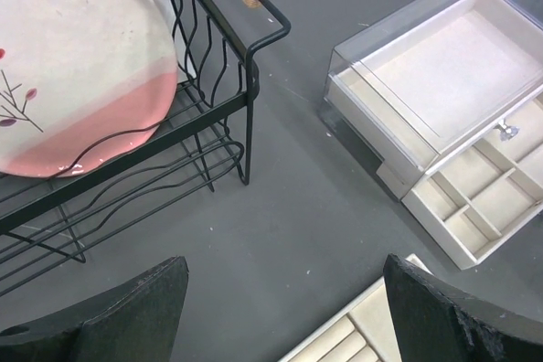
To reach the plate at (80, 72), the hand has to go left.
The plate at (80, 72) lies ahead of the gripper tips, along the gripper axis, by 21.4 centimeters.
